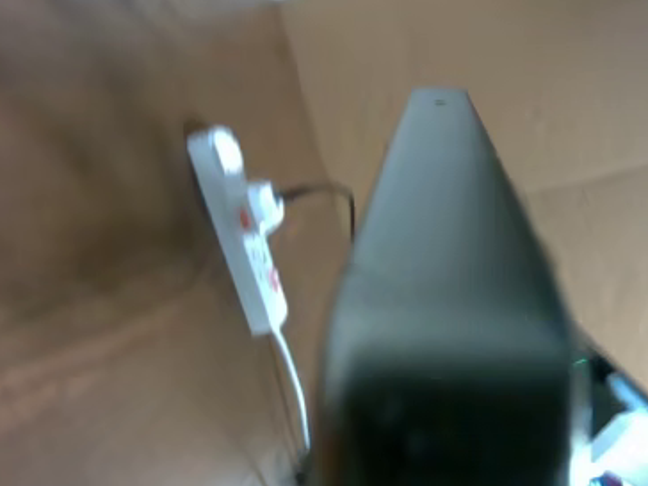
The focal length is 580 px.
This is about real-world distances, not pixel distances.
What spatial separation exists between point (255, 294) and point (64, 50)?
10.64 inches

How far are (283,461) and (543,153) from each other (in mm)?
601

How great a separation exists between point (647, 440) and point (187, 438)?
344 millimetres

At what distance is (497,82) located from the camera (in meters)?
0.88

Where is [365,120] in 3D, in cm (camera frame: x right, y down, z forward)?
(7.2, -20.3, 95.8)

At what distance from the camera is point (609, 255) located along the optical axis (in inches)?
34.87

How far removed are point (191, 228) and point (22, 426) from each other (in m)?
0.24

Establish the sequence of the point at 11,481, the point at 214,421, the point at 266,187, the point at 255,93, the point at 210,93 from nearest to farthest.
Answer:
the point at 11,481 → the point at 214,421 → the point at 266,187 → the point at 210,93 → the point at 255,93

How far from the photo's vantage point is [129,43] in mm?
531

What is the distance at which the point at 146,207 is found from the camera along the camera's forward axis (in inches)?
19.60

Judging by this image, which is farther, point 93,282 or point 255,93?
point 255,93

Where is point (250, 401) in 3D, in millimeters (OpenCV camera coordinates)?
(-69, 153, 575)

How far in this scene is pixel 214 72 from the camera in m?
0.68

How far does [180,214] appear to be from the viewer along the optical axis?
1.785ft

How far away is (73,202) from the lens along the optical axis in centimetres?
42.2

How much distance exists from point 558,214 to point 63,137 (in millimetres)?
729

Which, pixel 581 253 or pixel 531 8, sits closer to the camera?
pixel 531 8

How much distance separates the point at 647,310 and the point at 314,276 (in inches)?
21.67

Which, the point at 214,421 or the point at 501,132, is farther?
the point at 501,132

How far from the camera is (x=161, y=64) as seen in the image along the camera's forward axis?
0.57m

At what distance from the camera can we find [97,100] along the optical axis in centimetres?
47.1

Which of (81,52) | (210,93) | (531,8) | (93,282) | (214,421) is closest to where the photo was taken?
(93,282)

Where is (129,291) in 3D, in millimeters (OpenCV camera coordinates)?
(-141, 35, 452)
